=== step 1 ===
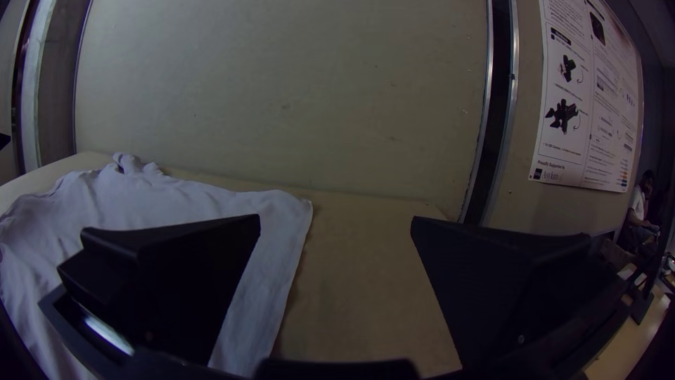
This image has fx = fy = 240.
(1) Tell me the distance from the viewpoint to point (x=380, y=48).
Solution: 51 centimeters
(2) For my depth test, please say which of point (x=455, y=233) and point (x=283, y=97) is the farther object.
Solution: point (x=283, y=97)
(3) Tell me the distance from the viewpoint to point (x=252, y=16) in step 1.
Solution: 50 centimeters
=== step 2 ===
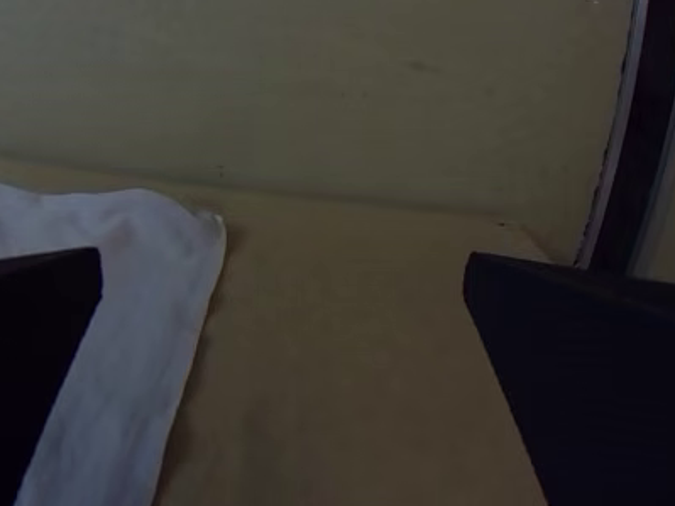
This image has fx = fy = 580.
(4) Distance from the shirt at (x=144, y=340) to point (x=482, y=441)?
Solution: 19 centimeters
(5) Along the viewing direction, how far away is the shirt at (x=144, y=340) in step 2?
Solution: 32 centimeters
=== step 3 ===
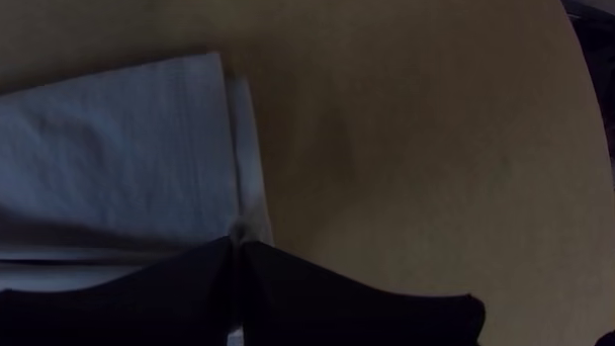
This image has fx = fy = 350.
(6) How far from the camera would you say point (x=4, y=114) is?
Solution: 8 centimeters
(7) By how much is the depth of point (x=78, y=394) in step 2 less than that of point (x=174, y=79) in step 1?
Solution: 26 centimeters
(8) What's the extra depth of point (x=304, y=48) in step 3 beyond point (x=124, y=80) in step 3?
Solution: 4 centimeters
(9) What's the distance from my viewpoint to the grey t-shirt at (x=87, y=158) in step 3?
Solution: 9 centimeters
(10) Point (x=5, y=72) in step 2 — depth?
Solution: 51 centimeters
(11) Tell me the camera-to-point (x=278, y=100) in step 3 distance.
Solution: 13 centimeters
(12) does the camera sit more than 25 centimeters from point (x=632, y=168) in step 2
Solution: yes
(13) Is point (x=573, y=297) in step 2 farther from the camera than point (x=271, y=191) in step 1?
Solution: no
